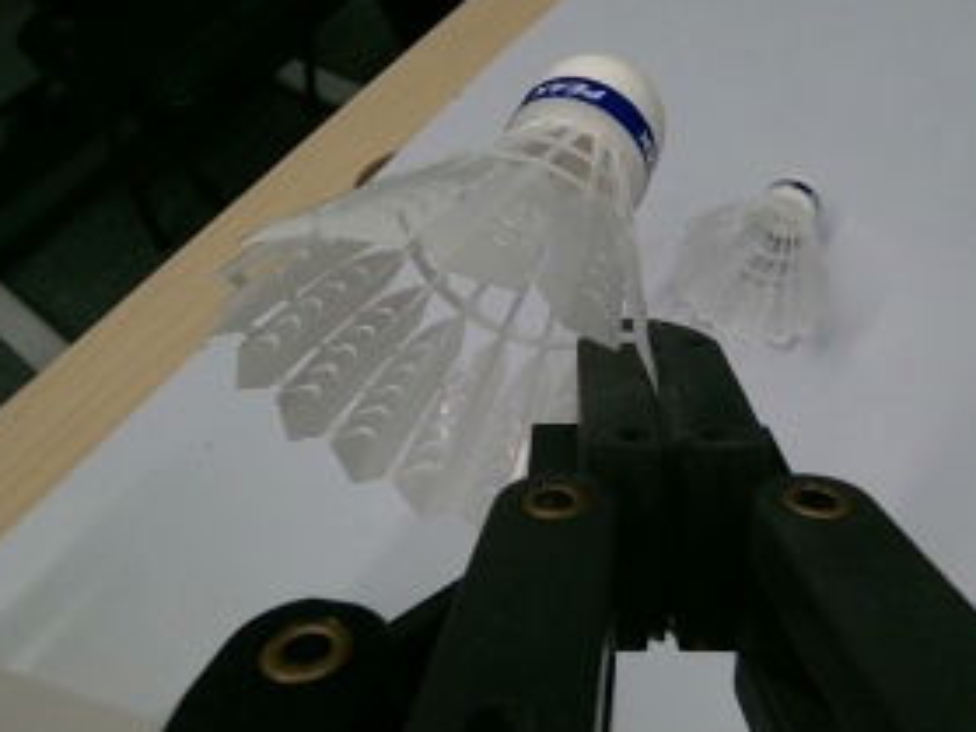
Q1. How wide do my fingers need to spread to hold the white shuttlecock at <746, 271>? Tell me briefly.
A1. The width of the white shuttlecock at <746, 271> is 65 millimeters.

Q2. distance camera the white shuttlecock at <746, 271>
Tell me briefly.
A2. Seen from the camera, the white shuttlecock at <746, 271> lies at a depth of 337 millimeters.

